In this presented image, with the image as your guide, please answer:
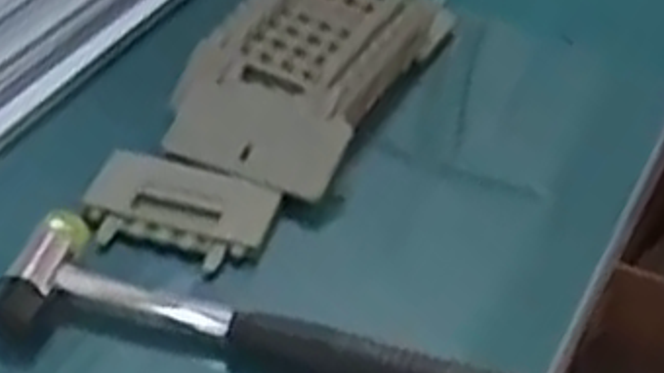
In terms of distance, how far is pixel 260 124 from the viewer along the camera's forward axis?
0.63m

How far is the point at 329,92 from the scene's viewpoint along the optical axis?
0.64 metres

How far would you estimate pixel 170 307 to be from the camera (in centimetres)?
54.8

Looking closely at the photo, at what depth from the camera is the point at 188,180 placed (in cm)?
62.1

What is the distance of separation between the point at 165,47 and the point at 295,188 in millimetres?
113

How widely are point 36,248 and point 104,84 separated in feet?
0.40

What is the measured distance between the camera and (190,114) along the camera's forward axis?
0.65m

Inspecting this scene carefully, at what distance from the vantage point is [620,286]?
0.89m

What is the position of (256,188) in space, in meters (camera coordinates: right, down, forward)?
(-0.036, 0.001, 0.617)

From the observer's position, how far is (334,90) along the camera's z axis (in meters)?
0.64

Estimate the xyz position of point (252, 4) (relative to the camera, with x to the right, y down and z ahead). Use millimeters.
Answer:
(-42, -97, 702)

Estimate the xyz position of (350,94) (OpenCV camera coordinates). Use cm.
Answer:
(0.9, -4.5, 64.1)

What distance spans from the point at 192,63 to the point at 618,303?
1.248 feet

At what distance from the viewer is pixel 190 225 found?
0.60 metres

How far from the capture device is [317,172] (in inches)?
24.32
